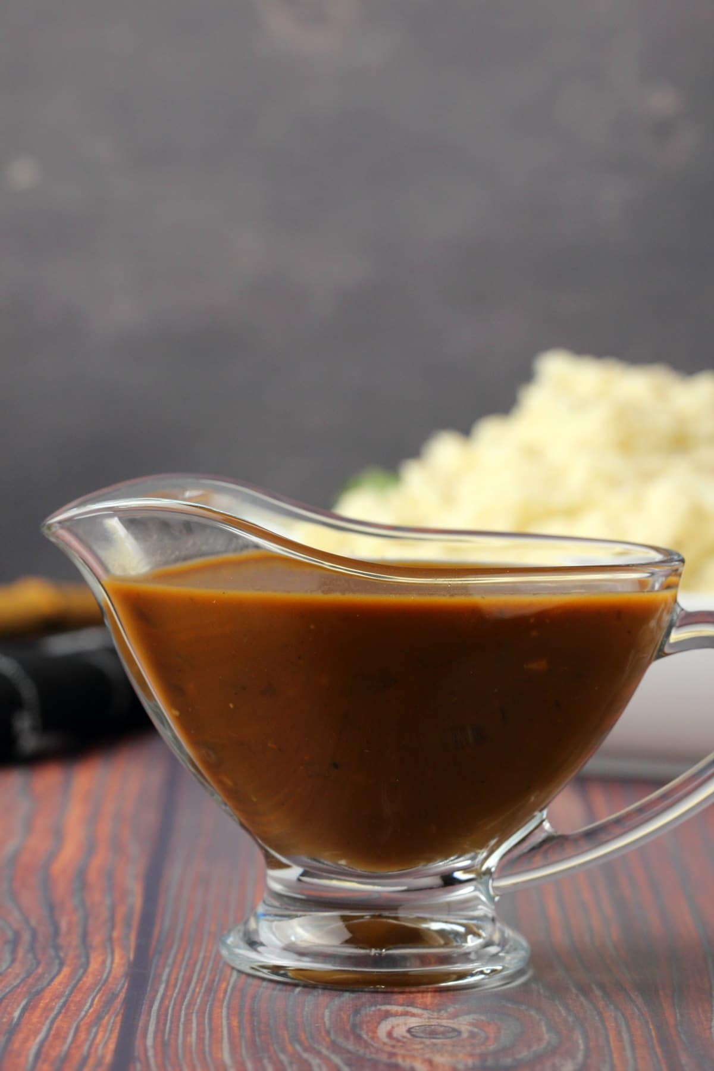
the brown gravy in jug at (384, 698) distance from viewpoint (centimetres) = 42
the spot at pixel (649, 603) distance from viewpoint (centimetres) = 43
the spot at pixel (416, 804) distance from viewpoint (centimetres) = 42
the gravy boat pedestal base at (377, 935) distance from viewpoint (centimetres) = 42
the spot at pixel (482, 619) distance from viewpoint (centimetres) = 42
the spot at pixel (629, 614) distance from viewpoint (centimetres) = 43
